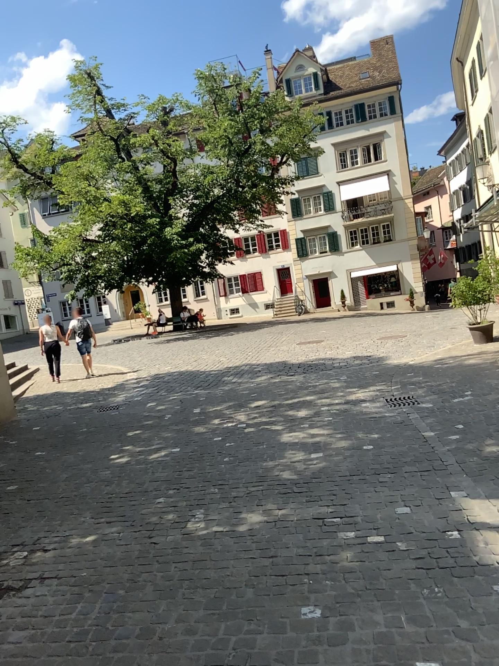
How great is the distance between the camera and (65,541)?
372cm

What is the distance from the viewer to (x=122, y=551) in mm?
3459

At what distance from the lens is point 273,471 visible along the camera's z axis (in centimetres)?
469

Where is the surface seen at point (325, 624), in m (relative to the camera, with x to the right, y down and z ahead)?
(0.33, 1.31, 2.47)

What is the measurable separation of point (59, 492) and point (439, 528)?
3.13 m

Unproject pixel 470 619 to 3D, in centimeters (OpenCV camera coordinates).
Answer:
(95, 124, 238)

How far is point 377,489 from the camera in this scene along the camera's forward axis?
4.01 m

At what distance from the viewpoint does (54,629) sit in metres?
2.69

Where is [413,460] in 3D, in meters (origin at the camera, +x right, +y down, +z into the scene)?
(1.33, 1.05, 4.52)

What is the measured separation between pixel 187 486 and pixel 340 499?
4.37 feet

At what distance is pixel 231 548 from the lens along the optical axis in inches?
130

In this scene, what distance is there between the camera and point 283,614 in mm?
2590

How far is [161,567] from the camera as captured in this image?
3184mm

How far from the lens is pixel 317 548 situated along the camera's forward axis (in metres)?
3.19
